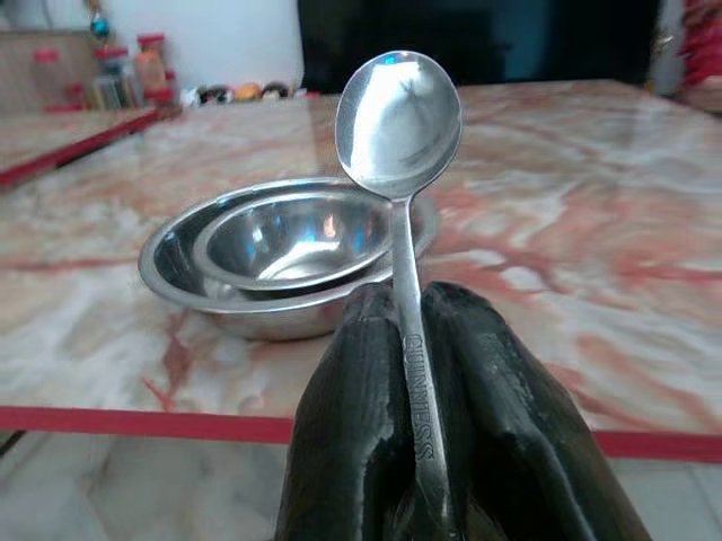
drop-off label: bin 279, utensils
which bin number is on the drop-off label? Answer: bin 279
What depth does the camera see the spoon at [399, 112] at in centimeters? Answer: 13.7 cm.
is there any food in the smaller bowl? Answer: no, it's empty
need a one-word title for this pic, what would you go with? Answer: Tableware
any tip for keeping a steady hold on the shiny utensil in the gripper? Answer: grip firmly along the handle
